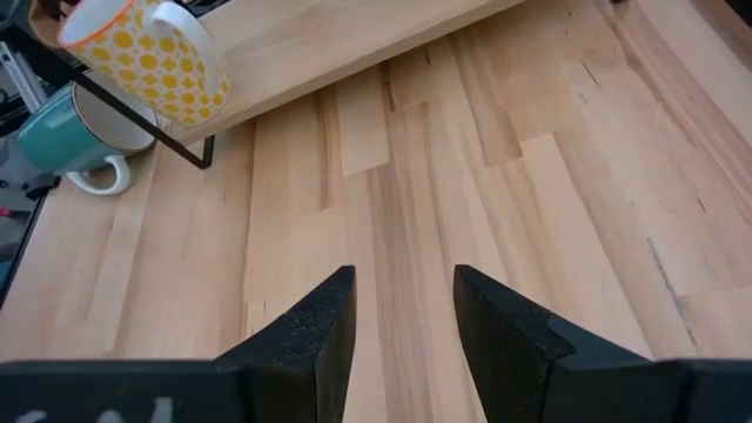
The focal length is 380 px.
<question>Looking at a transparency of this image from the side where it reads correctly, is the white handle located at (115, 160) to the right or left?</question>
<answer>Left.</answer>
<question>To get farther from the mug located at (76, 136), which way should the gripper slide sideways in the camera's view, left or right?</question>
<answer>Right.</answer>
